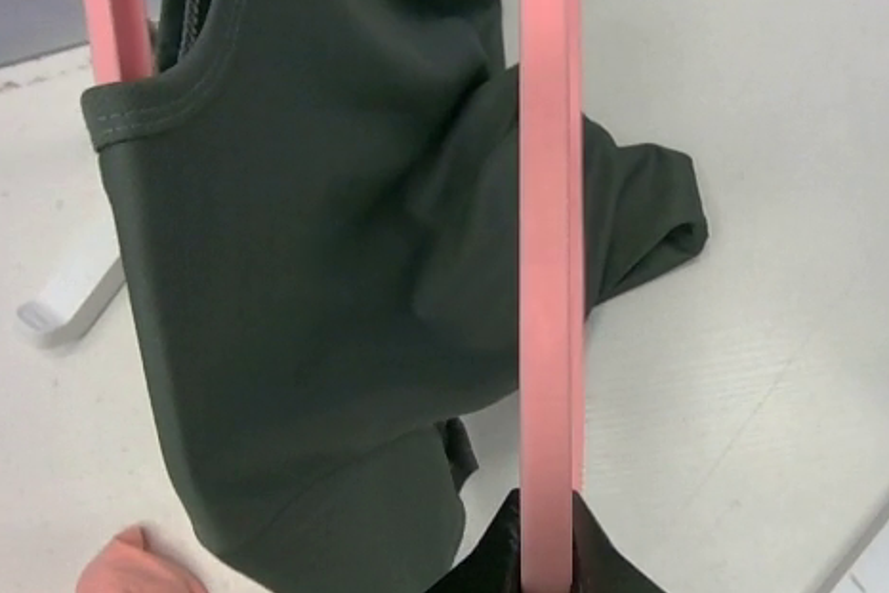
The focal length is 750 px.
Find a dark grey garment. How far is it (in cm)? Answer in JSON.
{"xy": [313, 168], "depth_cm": 27.2}
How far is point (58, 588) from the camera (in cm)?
46.6
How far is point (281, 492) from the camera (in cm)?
23.0
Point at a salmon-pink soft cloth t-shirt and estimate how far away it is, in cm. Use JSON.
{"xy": [134, 592], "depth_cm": 42.5}
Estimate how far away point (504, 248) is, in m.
0.416
